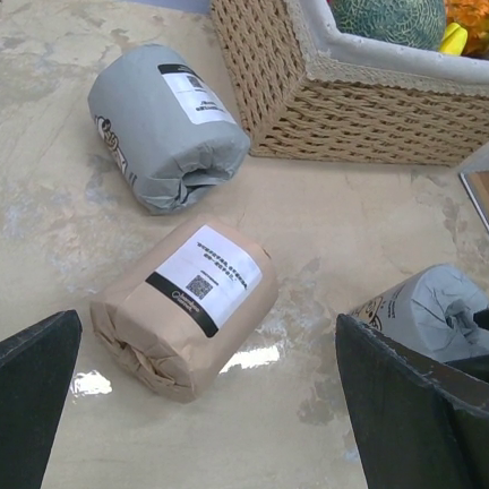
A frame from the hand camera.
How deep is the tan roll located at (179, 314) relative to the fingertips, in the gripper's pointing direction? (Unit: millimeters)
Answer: approximately 82 millimeters
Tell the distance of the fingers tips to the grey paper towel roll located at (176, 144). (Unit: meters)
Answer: approximately 0.244 meters
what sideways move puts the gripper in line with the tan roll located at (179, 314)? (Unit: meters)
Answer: left: 0.025 meters
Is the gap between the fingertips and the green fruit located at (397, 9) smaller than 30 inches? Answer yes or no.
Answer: yes
